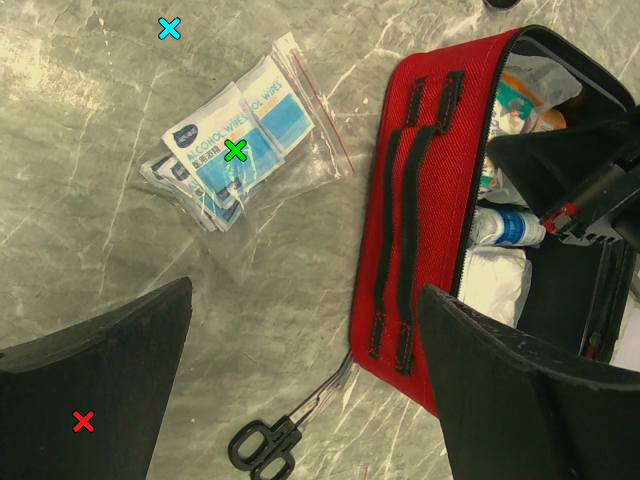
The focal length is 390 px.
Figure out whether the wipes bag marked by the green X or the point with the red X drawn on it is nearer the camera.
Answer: The point with the red X drawn on it.
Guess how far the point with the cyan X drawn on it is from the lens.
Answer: 19.7cm.
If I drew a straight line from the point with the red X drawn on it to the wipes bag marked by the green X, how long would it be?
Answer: 15.6cm.
